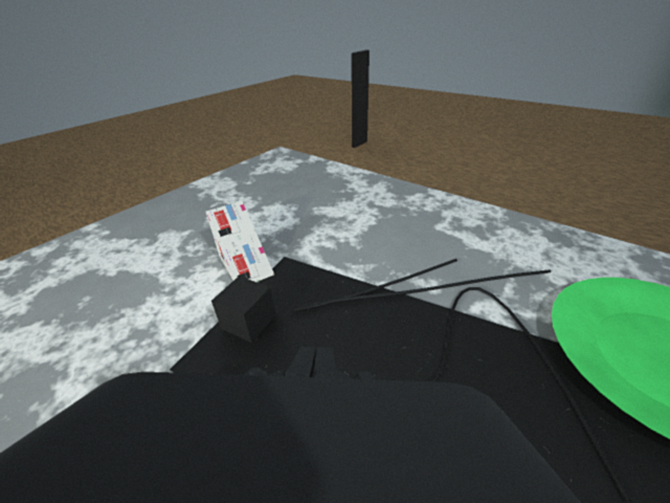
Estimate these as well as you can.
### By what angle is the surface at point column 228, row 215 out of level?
approximately 41°

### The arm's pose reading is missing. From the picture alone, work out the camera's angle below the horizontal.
approximately 37°

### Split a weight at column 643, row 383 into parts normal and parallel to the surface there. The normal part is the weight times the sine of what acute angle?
approximately 90°

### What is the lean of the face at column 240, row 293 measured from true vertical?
approximately 90°

